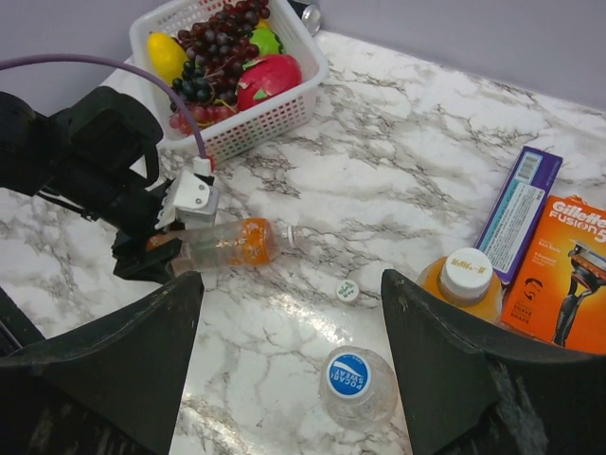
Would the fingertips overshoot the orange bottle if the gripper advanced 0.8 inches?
no
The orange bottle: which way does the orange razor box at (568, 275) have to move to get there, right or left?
left
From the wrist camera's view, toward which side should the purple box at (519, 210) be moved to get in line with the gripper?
left
